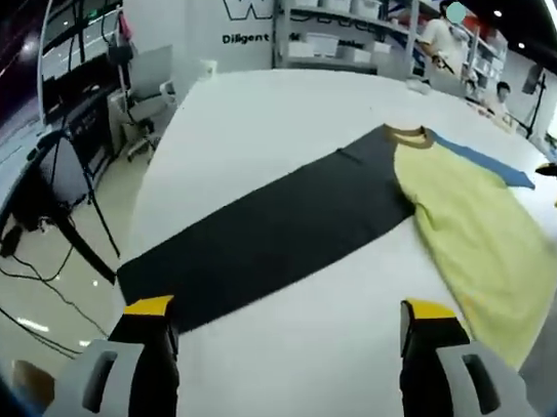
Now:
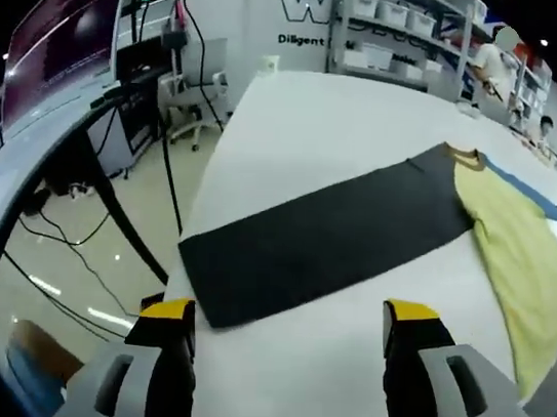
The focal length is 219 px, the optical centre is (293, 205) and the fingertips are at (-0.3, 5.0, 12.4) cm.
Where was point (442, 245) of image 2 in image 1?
[379, 236]
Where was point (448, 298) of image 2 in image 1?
[392, 294]
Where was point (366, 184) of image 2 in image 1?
[292, 182]
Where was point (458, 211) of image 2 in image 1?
[396, 197]
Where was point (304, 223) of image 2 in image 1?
[230, 231]
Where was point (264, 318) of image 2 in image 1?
[209, 322]
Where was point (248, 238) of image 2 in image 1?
[179, 253]
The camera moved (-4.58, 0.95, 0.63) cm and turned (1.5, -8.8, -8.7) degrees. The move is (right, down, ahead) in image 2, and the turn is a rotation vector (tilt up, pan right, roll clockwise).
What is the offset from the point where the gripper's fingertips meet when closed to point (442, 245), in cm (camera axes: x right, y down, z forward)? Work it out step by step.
In image 1: (379, 236)
Lens distortion: too large to triangulate
Depth by eye ≈ 18.8 cm
Right of the camera ≈ 15.7 cm
Down from the camera ≈ 4.2 cm
Offset = (right, down, depth) - fingertips = (15.7, 4.2, 18.8) - (-0.3, 5.0, 12.4) = (16.0, -0.8, 6.4) cm
Between the fingers? no
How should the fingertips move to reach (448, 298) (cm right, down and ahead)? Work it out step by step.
In image 1: (392, 294)
Lens distortion: too large to triangulate
Depth by eye ≈ 14.5 cm
Right of the camera ≈ 13.9 cm
Down from the camera ≈ 8.4 cm
Offset = (right, down, depth) - fingertips = (13.9, 8.4, 14.5) - (-0.3, 5.0, 12.4) = (14.2, 3.4, 2.1) cm
Between the fingers? no
